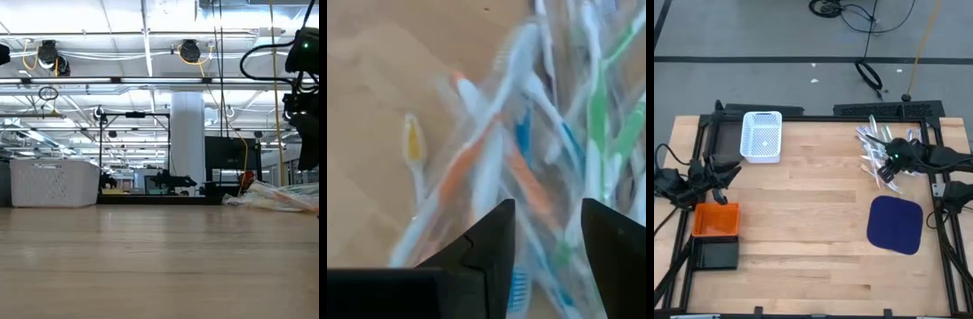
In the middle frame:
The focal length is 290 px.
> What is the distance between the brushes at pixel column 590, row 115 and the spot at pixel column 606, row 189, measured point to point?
I get 4.6 centimetres.
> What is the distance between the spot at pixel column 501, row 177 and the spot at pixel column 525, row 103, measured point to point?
I get 5.1 centimetres.
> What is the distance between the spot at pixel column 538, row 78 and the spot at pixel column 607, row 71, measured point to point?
I get 4.7 centimetres.
